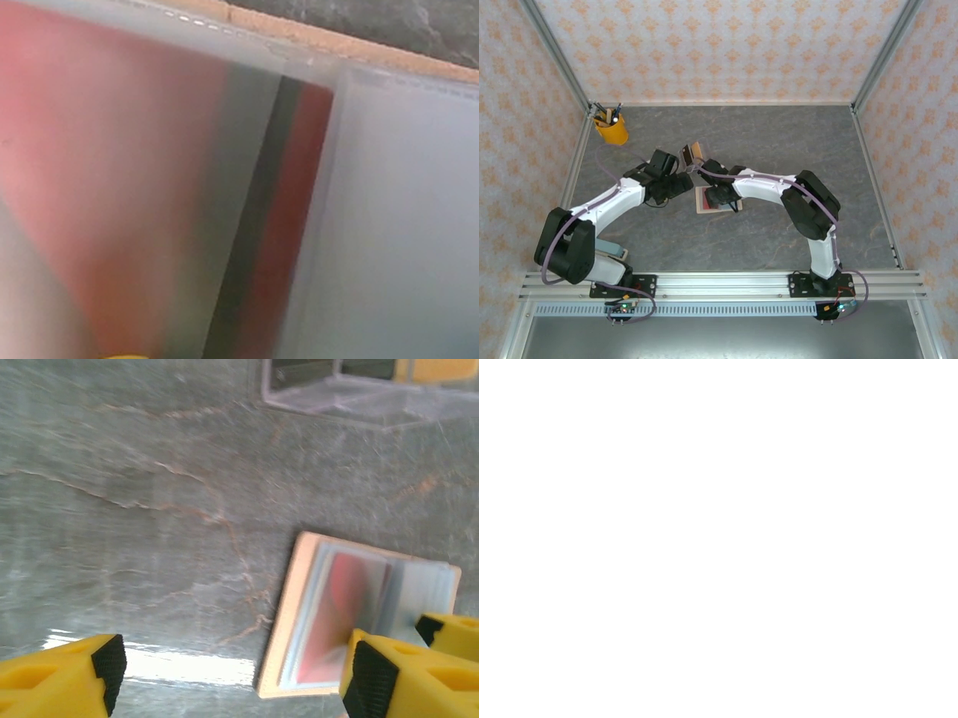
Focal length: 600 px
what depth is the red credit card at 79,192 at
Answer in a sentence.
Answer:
As far as I can tell, the red credit card at 79,192 is 3.8 inches from the camera.
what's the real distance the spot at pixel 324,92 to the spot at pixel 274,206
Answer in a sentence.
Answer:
The distance from the spot at pixel 324,92 to the spot at pixel 274,206 is 0.7 inches.
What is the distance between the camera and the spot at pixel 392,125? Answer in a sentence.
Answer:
The z-distance from the camera to the spot at pixel 392,125 is 3.4 inches.
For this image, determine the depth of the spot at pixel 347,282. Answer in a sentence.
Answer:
Measured from the camera, the spot at pixel 347,282 is 3.5 inches away.
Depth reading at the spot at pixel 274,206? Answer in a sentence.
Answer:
From where the picture was taken, the spot at pixel 274,206 is about 3.6 inches away.
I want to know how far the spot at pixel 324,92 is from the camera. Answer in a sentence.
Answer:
The scene depth at the spot at pixel 324,92 is 3.5 inches.
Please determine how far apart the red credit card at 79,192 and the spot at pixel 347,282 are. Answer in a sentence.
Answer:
The real-world distance between the red credit card at 79,192 and the spot at pixel 347,282 is approximately 1.7 inches.
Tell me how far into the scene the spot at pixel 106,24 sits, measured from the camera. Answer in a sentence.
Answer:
The camera's distance to the spot at pixel 106,24 comes out to 3.7 inches.
